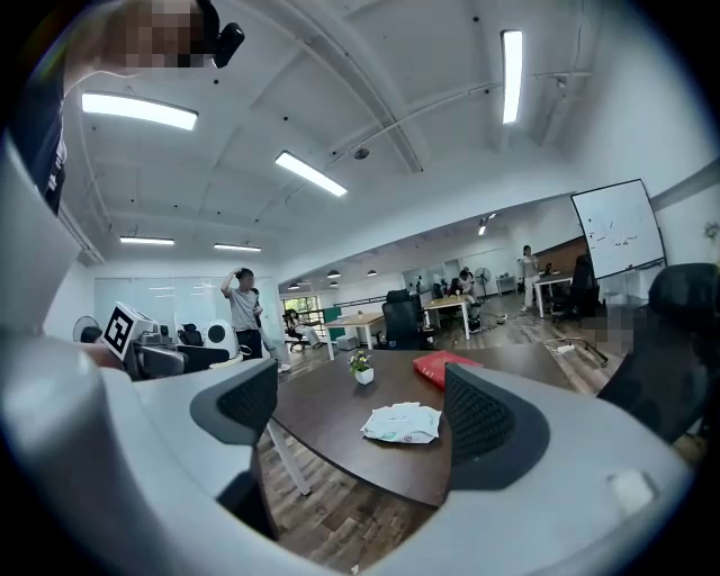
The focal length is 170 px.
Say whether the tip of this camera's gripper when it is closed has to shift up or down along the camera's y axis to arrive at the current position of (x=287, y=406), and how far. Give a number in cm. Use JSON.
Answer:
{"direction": "down", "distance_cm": 47.2}

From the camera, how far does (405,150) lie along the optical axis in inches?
98.41

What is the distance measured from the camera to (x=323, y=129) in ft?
6.867

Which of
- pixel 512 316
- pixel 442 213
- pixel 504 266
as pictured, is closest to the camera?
pixel 442 213

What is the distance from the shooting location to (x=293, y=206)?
161.63 inches

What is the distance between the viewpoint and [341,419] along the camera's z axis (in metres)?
0.484

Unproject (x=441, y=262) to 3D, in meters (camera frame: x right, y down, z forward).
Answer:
(2.614, -0.598, 5.155)

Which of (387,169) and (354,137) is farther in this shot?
(387,169)

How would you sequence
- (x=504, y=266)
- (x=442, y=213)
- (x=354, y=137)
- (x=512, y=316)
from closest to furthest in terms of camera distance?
1. (x=354, y=137)
2. (x=442, y=213)
3. (x=512, y=316)
4. (x=504, y=266)

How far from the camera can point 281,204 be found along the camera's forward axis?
3889 millimetres

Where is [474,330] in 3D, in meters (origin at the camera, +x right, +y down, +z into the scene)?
(2.326, 1.001, 3.031)

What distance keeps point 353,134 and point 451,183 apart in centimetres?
197.1

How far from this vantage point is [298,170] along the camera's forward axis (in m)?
1.884

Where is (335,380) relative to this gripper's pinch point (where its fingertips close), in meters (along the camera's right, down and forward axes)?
(-0.119, 0.462, 0.696)

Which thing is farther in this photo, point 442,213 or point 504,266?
point 504,266

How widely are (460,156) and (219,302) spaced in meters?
6.928

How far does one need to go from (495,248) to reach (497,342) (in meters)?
3.726

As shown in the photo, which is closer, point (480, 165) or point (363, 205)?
point (480, 165)

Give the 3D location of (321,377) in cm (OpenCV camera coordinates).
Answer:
(-21.7, 53.6, 86.2)

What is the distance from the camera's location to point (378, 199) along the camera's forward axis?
11.815ft

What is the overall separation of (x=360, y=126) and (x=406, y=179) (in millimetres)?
1502

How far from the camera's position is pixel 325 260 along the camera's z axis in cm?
447.5

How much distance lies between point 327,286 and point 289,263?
1.486 metres

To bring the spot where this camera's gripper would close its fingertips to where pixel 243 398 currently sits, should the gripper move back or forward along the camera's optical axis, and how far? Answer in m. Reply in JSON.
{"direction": "back", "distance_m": 0.050}

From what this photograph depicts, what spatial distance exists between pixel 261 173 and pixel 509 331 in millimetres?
5579

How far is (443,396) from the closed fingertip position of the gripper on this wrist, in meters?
0.599

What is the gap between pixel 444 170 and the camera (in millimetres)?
2786
